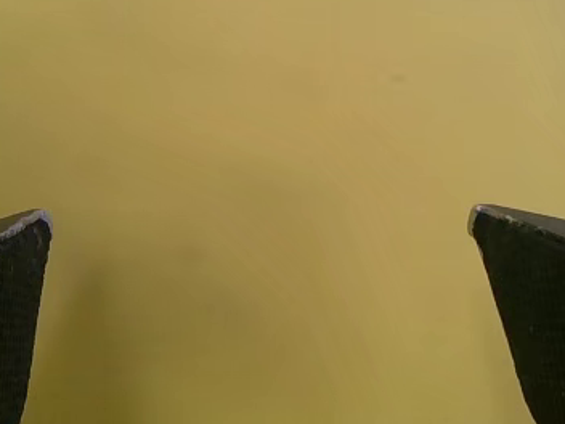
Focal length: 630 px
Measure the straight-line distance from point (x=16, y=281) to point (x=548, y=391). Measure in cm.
7.3
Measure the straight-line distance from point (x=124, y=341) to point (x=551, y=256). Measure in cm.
6.7
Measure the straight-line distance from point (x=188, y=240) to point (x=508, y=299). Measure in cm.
5.7
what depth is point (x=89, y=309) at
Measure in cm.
10.6
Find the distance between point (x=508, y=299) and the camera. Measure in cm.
10.0
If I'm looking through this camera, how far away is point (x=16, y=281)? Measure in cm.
8.5
